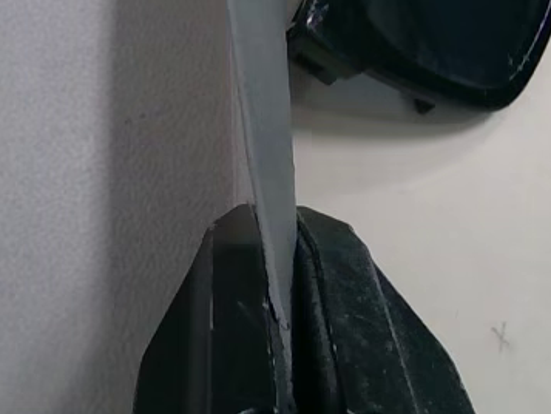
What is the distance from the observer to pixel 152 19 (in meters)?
0.111

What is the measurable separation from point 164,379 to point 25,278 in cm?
4.0

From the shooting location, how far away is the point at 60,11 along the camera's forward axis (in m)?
0.107

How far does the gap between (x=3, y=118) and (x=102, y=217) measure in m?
0.024

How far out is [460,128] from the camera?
13.6 centimetres

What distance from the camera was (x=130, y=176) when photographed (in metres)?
0.101

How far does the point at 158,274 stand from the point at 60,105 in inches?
1.34

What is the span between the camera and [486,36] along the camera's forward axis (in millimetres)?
126

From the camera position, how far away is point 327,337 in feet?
0.215

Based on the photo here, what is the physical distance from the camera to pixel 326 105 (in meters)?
0.127

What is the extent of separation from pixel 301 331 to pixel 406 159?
70 millimetres

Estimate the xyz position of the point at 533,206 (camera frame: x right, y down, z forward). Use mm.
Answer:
(54, 0, 135)

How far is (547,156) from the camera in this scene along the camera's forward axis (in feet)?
0.457

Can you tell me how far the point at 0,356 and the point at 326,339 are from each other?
0.051 meters

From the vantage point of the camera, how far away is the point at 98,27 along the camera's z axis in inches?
4.24

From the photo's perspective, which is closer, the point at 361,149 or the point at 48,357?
the point at 48,357

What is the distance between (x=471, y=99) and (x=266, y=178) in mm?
59

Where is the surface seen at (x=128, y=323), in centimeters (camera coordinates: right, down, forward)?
(-2.3, 1.8, 9.3)

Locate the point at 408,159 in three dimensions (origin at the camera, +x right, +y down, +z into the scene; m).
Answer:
(0.028, -0.010, 0.131)

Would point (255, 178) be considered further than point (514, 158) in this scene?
No

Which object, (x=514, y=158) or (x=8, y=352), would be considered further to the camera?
(x=514, y=158)
